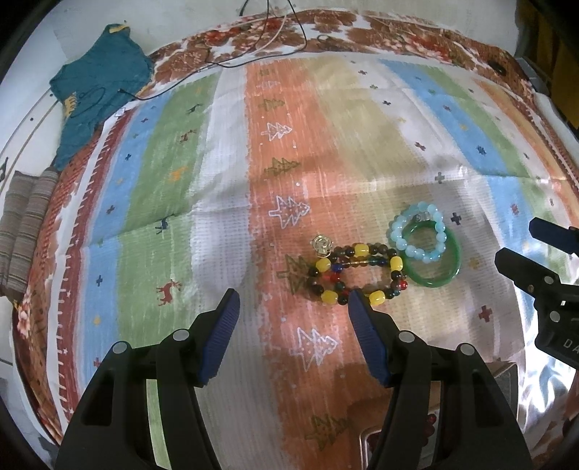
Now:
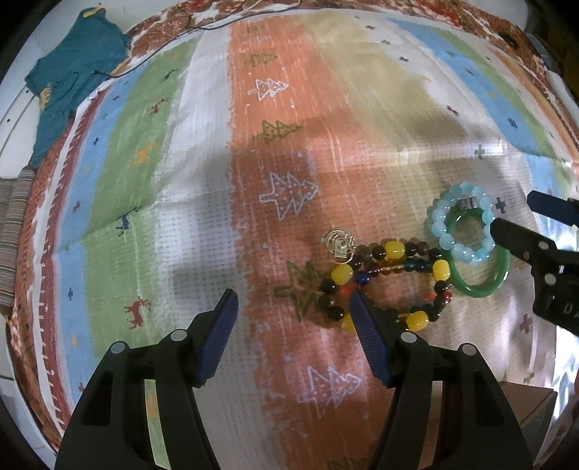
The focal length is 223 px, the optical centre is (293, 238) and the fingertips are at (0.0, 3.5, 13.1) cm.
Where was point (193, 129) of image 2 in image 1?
[218, 159]
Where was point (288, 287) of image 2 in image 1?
[286, 272]
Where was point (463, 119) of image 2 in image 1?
[429, 152]
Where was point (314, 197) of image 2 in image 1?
[306, 214]
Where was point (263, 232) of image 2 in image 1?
[270, 236]
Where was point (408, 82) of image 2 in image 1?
[385, 124]
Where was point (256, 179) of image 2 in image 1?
[267, 200]
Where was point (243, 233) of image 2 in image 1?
[257, 235]
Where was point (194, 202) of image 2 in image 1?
[222, 213]
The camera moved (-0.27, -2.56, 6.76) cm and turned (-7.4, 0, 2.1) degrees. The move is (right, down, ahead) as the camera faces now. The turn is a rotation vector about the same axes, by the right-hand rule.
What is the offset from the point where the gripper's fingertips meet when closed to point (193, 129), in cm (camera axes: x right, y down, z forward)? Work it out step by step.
In image 1: (218, 159)
Lens distortion: too large to triangulate
Estimated depth ≈ 18.4 cm
Right of the camera ≈ -9.9 cm
Down from the camera ≈ -10.7 cm
From the fingertips = (right, down, depth) - fingertips = (-9.9, -10.7, 18.4) - (0.0, 3.5, 13.1) = (-9.9, -14.2, 5.3) cm
Would closing now pinch that exact spot? no
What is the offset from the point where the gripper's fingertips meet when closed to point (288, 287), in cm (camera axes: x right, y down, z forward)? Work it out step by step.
In image 1: (286, 272)
Lens distortion: small
Without the rotation = (286, 272) rotated by (7.4, 0, -2.1) degrees = (287, 243)
Parallax in y = 243 - 287 = -44 px
Pixels from centre = 243 - 238 = 5 px
Depth = (focal length × move down - pixels from centre × move ahead) / parallax = (223 × (-2.56) - 5 × 6.76) / (-44) = (-570.88 - 33.8) / (-44) = -604.68 / (-44) = 13.7 cm
Right of the camera = (x - centre x) × depth / focal length = (288 - 293) × 13.7 / 223 = -0.3 cm
Down from the camera = (y - centre y) × depth / focal length = (287 - 238) × 13.7 / 223 = 3.0 cm
From the fingertips = (right, down, depth) - fingertips = (-0.3, 3.0, 13.7) - (0.0, 3.5, 13.1) = (-0.3, -0.5, 0.6) cm
Would closing now pinch that exact spot? maybe
